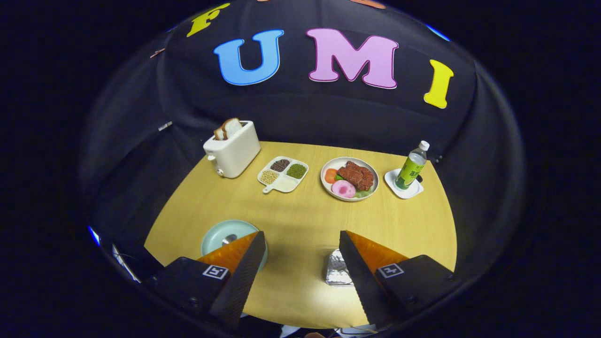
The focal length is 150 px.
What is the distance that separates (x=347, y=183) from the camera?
0.493 m

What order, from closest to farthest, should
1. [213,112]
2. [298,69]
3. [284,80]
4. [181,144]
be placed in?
[298,69]
[284,80]
[213,112]
[181,144]

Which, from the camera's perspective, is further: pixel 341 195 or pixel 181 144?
pixel 181 144

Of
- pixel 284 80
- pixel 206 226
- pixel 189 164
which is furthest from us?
pixel 189 164

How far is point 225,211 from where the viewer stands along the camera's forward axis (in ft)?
1.446

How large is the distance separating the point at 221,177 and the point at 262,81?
48.7cm

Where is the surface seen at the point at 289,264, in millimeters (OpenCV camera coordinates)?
(-36, 253, 321)

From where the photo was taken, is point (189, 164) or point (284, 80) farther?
point (189, 164)

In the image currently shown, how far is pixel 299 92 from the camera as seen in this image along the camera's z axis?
0.537 meters

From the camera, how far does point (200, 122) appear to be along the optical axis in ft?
2.400

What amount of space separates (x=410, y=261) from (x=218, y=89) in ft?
2.840

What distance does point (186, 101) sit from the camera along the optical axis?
0.588m

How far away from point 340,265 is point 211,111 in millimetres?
928

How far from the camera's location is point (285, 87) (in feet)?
1.725

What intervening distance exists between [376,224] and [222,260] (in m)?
0.412

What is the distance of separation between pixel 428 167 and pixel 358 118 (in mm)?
411

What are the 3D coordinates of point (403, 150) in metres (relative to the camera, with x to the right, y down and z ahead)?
(0.511, -0.147, 0.669)

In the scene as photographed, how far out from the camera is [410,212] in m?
0.391

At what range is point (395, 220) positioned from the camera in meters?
0.384

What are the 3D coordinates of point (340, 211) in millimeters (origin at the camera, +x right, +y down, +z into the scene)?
(105, 122, 431)

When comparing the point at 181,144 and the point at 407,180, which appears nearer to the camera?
the point at 407,180

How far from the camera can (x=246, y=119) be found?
684 millimetres

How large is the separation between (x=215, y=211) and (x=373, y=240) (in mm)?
497
